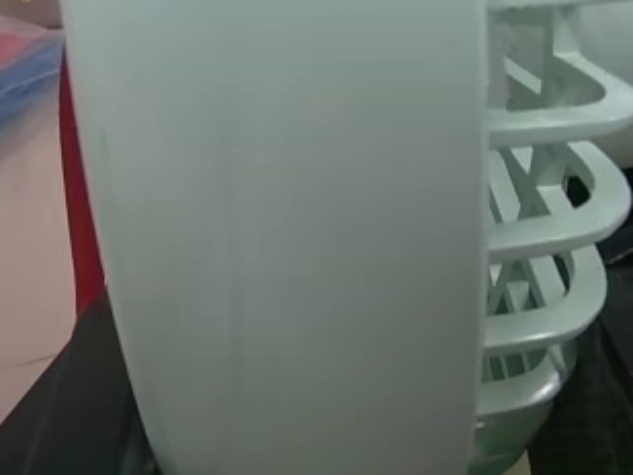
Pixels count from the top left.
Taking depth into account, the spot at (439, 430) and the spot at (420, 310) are 1.1 cm apart.
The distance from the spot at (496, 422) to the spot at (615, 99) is 3.0 cm.
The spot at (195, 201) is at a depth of 5.5 cm.
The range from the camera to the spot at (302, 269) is 5.6 cm.
